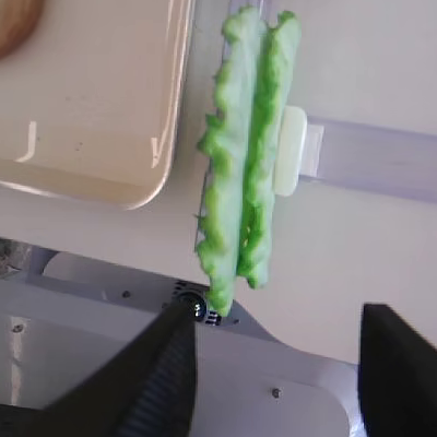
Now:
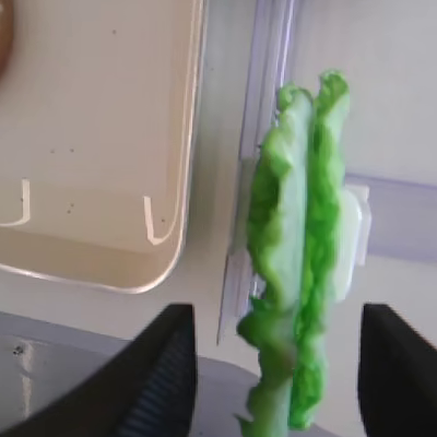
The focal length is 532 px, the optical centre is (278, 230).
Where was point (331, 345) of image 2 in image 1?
[292, 266]
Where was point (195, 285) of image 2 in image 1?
[179, 214]
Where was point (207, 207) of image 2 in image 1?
[192, 145]
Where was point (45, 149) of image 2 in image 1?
[61, 95]
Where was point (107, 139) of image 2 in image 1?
[113, 87]
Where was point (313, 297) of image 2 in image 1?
[257, 147]
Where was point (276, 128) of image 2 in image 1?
[232, 18]
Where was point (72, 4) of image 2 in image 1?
out of view
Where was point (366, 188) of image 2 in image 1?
[321, 127]
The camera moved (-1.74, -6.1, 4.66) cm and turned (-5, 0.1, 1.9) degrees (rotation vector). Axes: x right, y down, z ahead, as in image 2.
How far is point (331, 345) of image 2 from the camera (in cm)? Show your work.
Same point in image 1: (292, 266)
Lens distortion: small
Corrected for the turn = (292, 266) rotated by (5, -0.1, -1.9) degrees = (291, 219)
Parallax in y = 219 - 345 = -126 px
Pixels from centre = 219 - 230 = -11 px
Depth = (focal length * move down - pixels from centre * move ahead) / parallax = (532 * (-6.1) - (-11) * 4.66) / (-126) = (-3245.2 - (-51.26)) / (-126) = -3193.94 / (-126) = 25.3 cm
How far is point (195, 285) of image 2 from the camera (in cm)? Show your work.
Same point in image 1: (179, 214)
Lens distortion: small
Corrected for the turn = (179, 214) rotated by (5, -0.1, -1.9) degrees = (176, 171)
Parallax in y = 171 - 285 = -114 px
Pixels from centre = 171 - 230 = -59 px
Depth = (focal length * move down - pixels from centre * move ahead) / parallax = (532 * (-6.1) - (-59) * 4.66) / (-114) = (-3245.2 - (-274.94)) / (-114) = -2970.26 / (-114) = 26.1 cm
